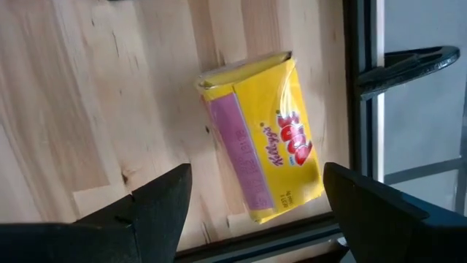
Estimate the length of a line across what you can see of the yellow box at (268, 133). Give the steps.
Physical size: about 3.8 cm
Endpoints: (226, 150), (307, 119)
Apparent size = sqrt((307 - 226)^2 + (150 - 119)^2) = 87 px
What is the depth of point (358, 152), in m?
0.244
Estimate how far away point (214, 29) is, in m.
0.205
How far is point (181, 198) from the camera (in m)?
0.092
